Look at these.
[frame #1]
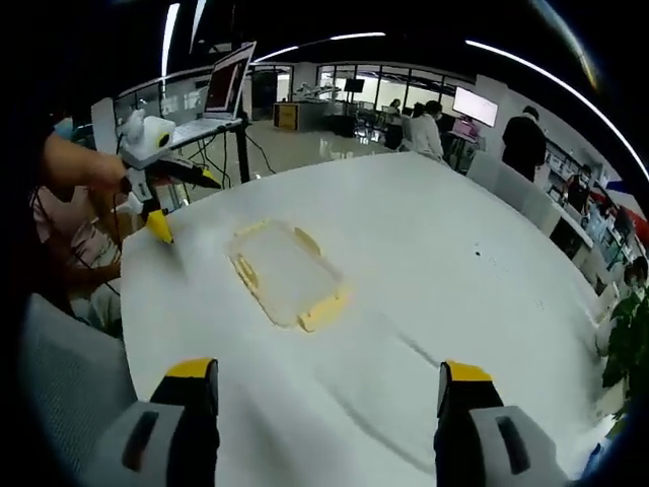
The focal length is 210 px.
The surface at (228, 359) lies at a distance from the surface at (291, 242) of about 20 centimeters.
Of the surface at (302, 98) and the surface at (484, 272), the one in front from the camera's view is the surface at (484, 272).
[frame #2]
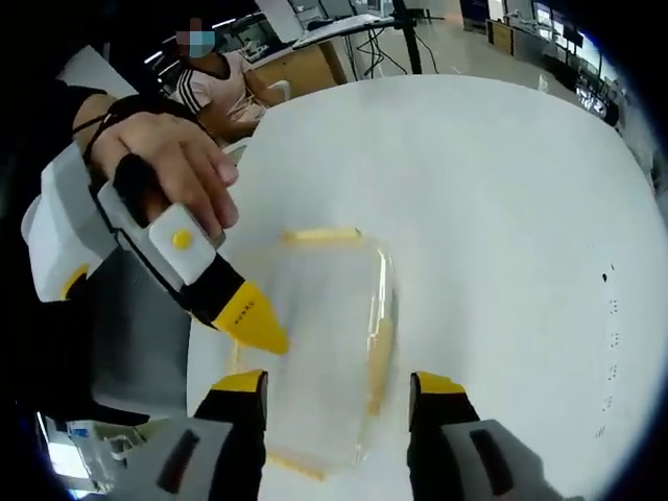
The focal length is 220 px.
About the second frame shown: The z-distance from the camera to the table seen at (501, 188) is 20 centimeters.
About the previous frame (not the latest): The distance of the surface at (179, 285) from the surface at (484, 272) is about 52 centimeters.
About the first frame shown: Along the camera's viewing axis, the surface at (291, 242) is 34 centimeters out.
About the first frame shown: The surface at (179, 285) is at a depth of 26 centimeters.
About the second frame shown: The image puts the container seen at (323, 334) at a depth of 21 centimeters.
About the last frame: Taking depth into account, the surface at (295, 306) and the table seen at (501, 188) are 29 centimeters apart.
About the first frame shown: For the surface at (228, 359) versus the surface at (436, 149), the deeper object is the surface at (436, 149).
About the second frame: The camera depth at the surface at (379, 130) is 29 centimeters.
